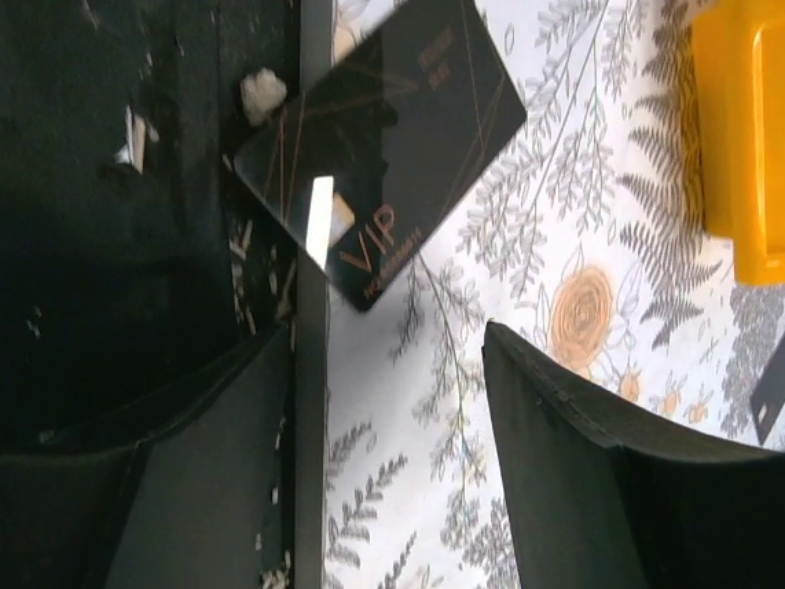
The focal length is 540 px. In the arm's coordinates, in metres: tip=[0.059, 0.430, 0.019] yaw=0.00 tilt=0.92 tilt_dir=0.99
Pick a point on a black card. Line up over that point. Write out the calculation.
Black card: at (365, 163)
Going straight down, the gripper lands at: (378, 334)
Offset right in the image ≈ -0.006 m
Offset up in the image ≈ 0.046 m
Image right, in the arm's axes = (cos(yaw), sin(yaw)) = (cos(0.00), sin(0.00)) = (1.000, 0.000)
Image up, in the arm's axes = (-sin(yaw), cos(yaw)) = (0.000, 1.000)
Move = offset right × image right + offset up × image up = -0.006 × (1.000, 0.000) + 0.046 × (0.000, 1.000) = (-0.006, 0.046) m
Target = tip + move = (0.059, 0.430) + (-0.006, 0.046) = (0.053, 0.476) m
Length of the move = √((-0.006)² + 0.046²) = 0.046 m
Lined up before moving (within 0.02 m)? 0.046 ≥ 0.02, so no
